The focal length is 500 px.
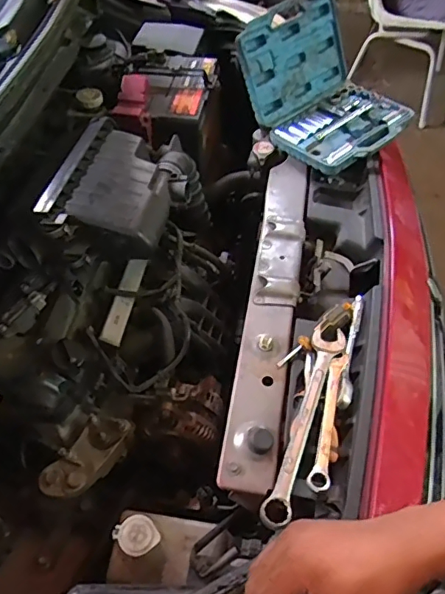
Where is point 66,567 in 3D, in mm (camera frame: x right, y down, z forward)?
(-220, 380, 699)

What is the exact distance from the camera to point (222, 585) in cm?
48.9

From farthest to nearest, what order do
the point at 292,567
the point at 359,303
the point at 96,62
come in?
the point at 96,62 > the point at 359,303 > the point at 292,567

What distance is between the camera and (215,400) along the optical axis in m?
0.820

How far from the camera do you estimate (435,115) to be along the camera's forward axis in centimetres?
229.2

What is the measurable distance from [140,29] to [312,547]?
1199 mm

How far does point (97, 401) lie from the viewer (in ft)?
2.588

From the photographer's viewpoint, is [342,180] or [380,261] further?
[342,180]

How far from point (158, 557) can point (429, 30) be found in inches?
88.06

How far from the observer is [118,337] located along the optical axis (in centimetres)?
77.8

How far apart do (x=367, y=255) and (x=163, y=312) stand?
0.358 meters

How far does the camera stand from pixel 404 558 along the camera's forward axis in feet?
1.113

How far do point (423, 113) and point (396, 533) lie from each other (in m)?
2.288

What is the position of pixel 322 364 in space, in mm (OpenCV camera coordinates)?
(134, 91, 673)

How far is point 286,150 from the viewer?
0.974 metres

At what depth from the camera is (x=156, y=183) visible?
818 millimetres

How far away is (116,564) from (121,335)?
32.0cm

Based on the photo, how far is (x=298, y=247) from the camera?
82.4cm

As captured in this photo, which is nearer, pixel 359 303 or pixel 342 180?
pixel 359 303

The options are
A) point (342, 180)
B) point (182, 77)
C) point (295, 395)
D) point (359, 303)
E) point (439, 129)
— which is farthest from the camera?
point (439, 129)

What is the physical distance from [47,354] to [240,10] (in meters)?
0.956

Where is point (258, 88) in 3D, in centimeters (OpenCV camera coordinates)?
(6.8, -39.9, 96.4)

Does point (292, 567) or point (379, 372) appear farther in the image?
point (379, 372)
